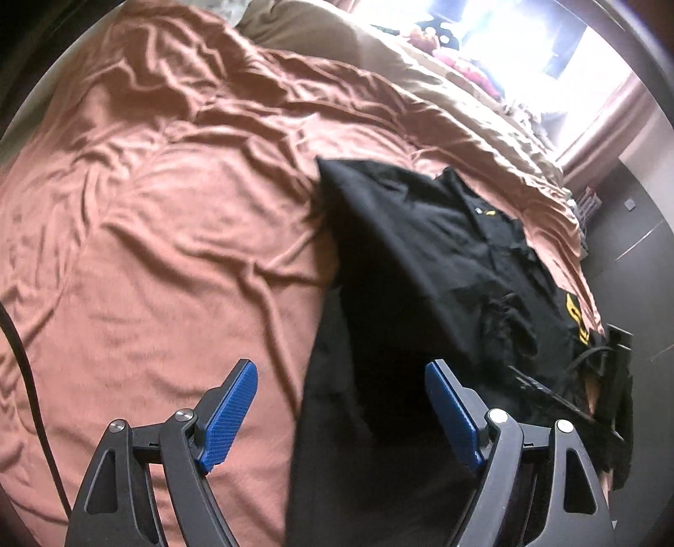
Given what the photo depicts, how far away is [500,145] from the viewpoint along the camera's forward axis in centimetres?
64.3

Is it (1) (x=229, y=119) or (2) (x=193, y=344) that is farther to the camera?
(1) (x=229, y=119)

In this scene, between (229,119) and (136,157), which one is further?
(229,119)

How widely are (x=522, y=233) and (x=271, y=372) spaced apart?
529 millimetres

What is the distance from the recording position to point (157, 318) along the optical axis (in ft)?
0.525

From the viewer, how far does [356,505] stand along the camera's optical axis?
13.3cm

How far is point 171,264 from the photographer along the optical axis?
0.598 feet

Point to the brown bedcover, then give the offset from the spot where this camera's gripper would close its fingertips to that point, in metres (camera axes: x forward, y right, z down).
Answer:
(169, 253), offset (0.055, -0.143, -0.067)

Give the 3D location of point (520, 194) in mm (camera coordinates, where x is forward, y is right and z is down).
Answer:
(563, 515, -274)

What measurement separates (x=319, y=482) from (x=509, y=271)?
1.265 ft

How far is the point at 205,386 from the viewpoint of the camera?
0.152 m

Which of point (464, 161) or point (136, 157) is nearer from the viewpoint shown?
point (136, 157)

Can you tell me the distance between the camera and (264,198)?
259 mm

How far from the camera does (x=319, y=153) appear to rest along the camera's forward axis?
1.114 ft

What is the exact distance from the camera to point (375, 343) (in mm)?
200

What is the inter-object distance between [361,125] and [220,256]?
0.399m

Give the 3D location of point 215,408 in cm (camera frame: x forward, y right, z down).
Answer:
(7.5, -4.2, 4.0)

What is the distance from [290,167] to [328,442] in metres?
0.302
